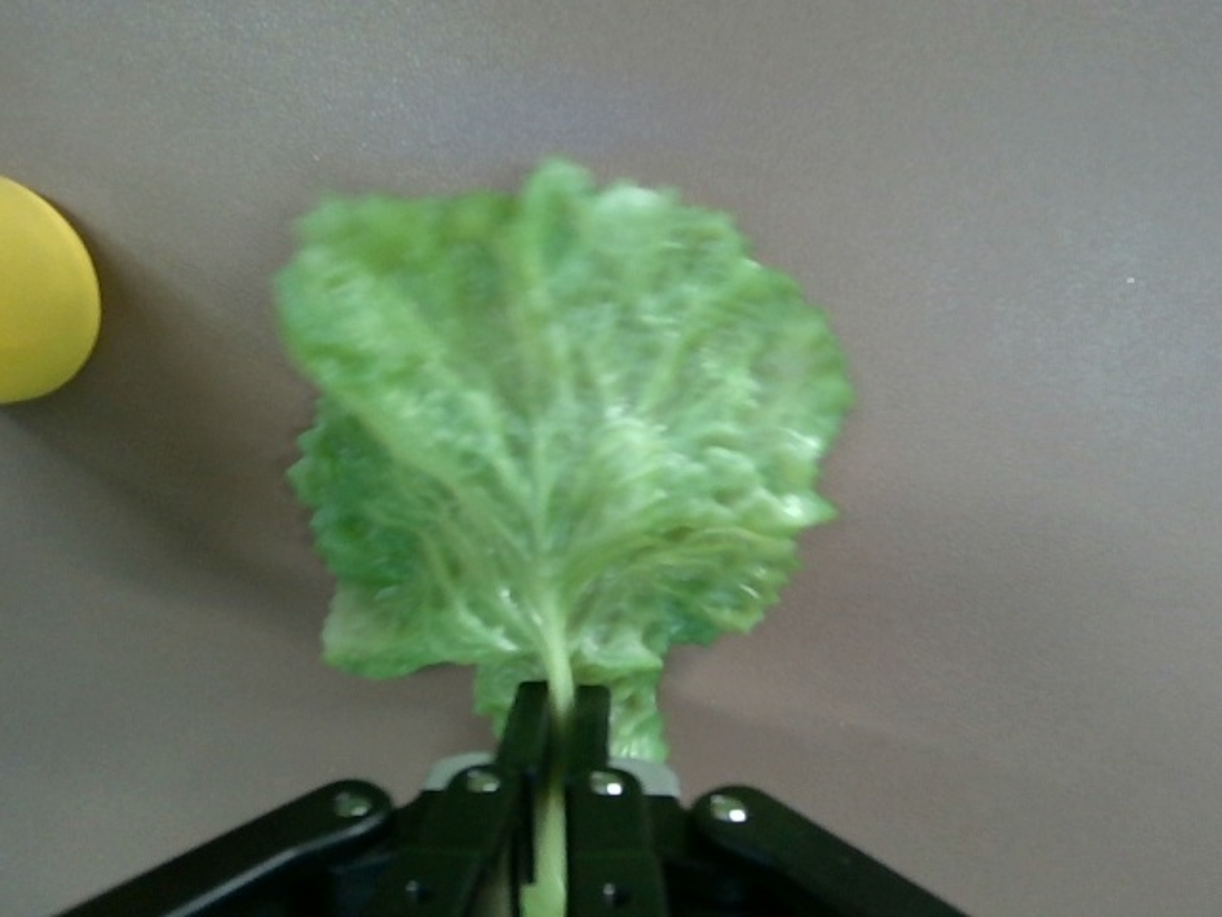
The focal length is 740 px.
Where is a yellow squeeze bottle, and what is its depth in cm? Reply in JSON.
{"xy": [39, 287], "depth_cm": 13.7}
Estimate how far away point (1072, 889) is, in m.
0.19
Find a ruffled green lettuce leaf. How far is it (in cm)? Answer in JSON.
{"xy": [556, 461], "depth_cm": 14.7}
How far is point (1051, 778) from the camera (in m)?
0.18
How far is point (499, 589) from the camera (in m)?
0.15
